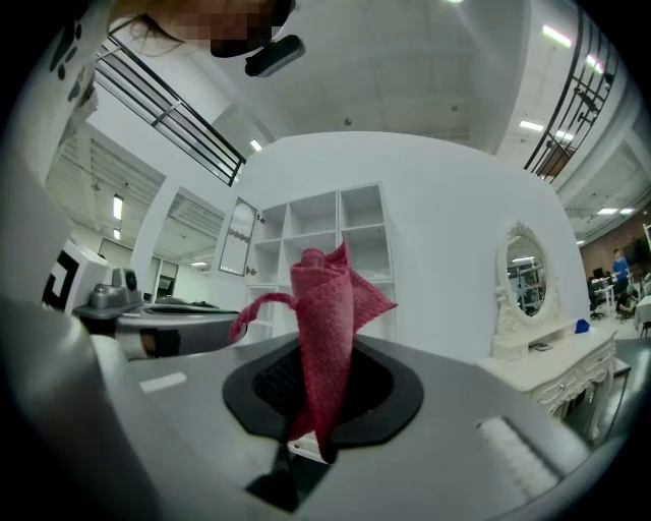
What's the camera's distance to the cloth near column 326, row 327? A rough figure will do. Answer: 77 mm
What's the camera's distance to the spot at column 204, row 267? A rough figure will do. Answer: 4832 mm
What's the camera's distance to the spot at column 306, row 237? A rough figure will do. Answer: 979 mm
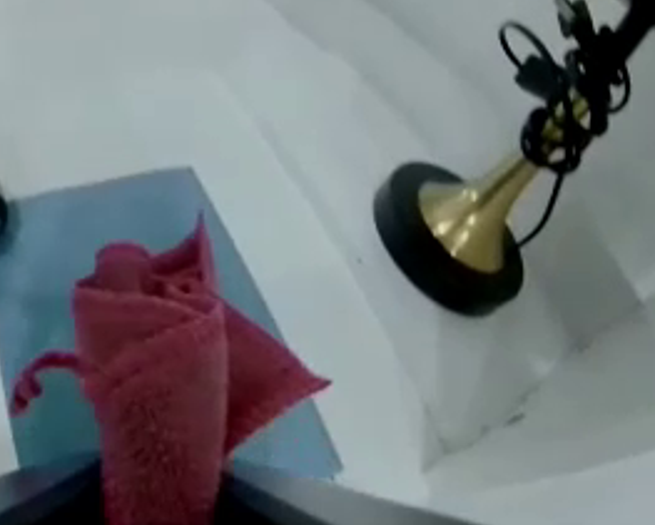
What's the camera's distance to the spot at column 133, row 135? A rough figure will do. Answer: 248 mm
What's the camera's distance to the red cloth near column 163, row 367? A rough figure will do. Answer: 76 mm
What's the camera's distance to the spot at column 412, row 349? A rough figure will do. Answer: 252 mm
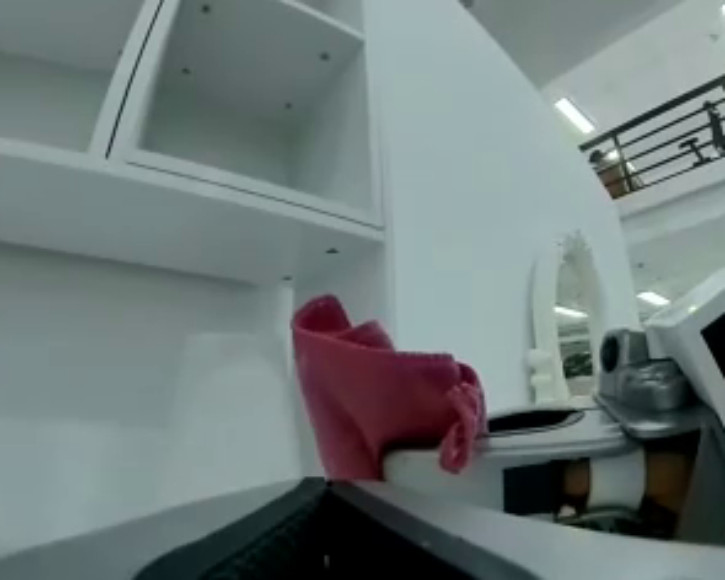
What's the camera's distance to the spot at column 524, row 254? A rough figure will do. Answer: 1055 mm
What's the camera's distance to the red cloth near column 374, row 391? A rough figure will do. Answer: 152 mm
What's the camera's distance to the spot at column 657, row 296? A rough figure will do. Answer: 4691 mm
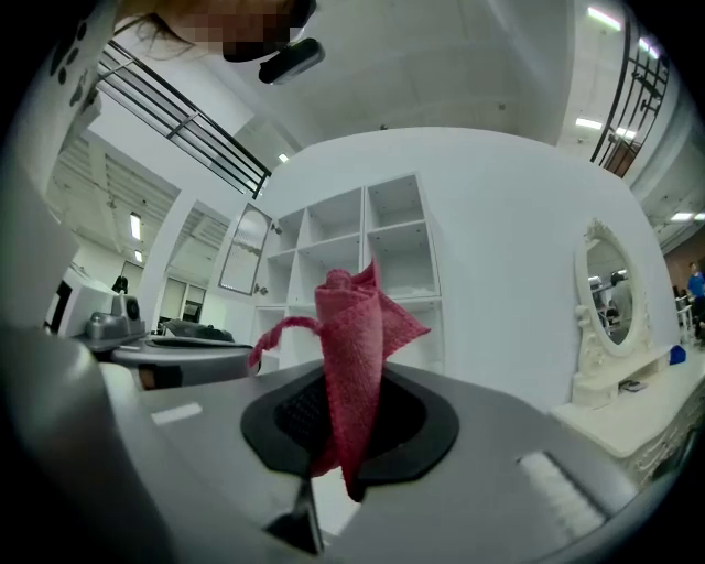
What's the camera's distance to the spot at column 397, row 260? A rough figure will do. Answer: 857 mm
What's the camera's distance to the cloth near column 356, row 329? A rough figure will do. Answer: 80 mm
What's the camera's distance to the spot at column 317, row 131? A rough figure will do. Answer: 3254 mm
